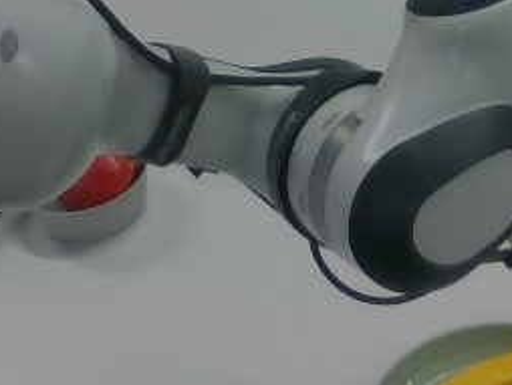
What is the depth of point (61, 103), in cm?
50.6
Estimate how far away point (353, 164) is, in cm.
61.2
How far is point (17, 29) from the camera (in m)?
0.499
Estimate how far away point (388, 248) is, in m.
0.603
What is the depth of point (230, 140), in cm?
68.4
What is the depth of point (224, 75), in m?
0.677
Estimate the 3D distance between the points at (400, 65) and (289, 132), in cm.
8.1
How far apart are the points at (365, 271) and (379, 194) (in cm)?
4.5
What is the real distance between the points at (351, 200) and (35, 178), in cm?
16.8
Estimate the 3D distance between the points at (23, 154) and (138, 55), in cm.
14.0
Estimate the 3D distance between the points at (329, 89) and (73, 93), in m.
0.203
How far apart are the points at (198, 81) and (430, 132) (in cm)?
13.4
